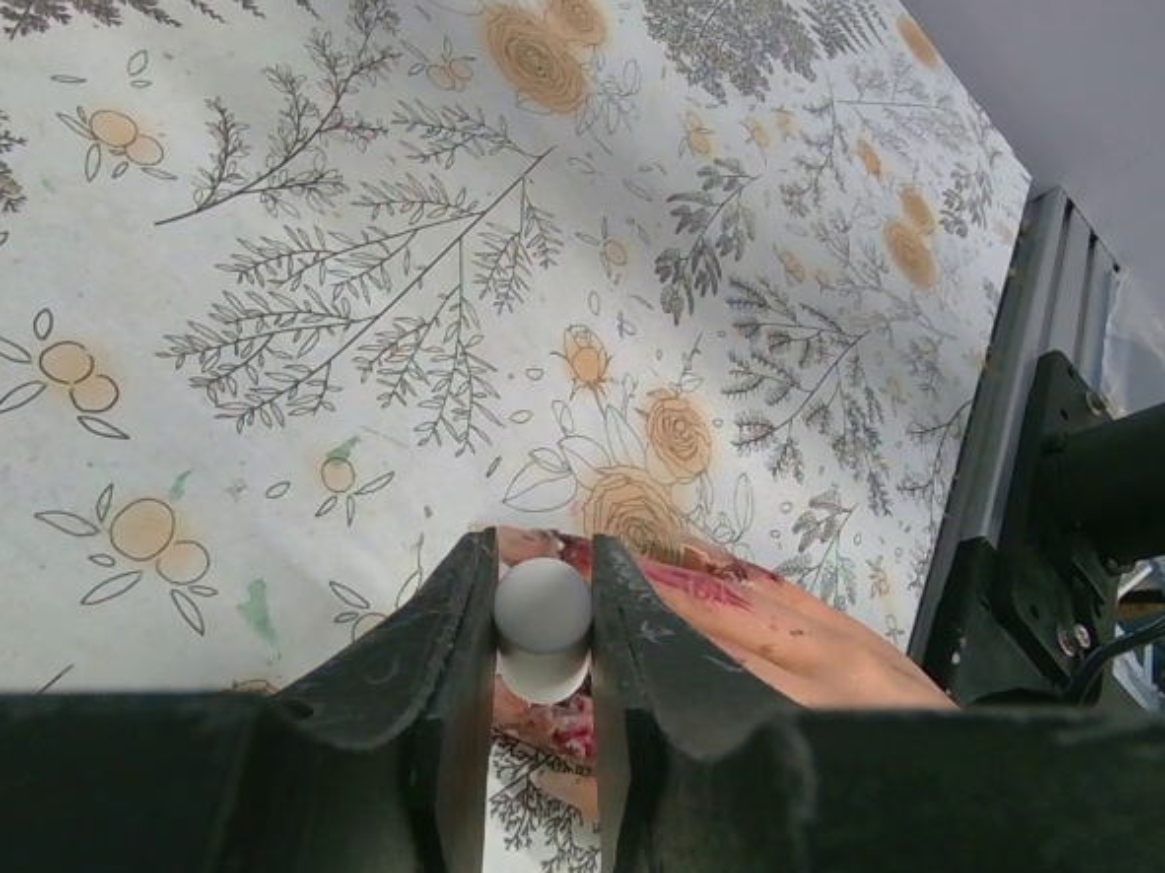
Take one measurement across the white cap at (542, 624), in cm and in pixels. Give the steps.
Actual span ≈ 2.3 cm
Endpoints: (542, 558), (542, 704)
Apparent span = 704 - 558 = 146 px
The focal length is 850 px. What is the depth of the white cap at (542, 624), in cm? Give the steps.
Depth = focal length × actual span / apparent span = 850 × 2.3 / 146 = 13.4 cm
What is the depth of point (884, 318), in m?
0.374
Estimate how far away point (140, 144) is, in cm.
19.4
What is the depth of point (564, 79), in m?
0.300
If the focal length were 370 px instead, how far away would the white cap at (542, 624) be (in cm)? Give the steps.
Depth = focal length × actual span / apparent span = 370 × 2.3 / 146 = 5.8 cm
